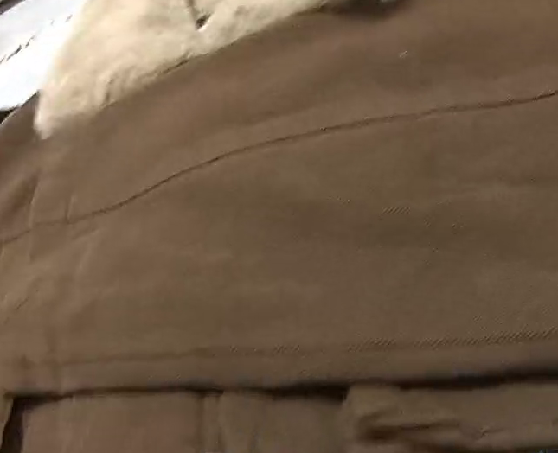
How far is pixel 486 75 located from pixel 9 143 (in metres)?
0.299

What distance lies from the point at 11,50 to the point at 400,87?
0.502 meters

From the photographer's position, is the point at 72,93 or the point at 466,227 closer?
the point at 466,227

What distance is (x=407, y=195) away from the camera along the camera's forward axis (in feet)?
0.624

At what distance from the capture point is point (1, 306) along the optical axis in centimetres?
24.1

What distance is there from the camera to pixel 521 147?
0.184 meters

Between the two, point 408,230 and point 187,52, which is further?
point 187,52

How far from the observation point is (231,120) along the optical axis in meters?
0.244

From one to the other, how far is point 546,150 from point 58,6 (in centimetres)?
58.0

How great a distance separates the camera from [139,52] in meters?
0.294

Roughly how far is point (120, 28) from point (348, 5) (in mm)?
143

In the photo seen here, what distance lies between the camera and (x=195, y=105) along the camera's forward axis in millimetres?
263

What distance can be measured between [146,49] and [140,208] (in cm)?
11.2

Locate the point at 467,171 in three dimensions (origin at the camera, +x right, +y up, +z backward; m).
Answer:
(0.068, 0.022, -0.188)

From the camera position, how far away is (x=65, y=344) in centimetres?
20.9

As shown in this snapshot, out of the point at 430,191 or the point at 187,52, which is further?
the point at 187,52

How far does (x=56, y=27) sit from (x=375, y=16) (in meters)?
0.405

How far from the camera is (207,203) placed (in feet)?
0.718

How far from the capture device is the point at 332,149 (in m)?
0.212

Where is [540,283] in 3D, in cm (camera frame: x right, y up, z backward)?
(8.2, -1.6, -15.4)

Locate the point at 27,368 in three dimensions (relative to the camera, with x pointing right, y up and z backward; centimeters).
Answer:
(-11.3, -5.6, -21.1)
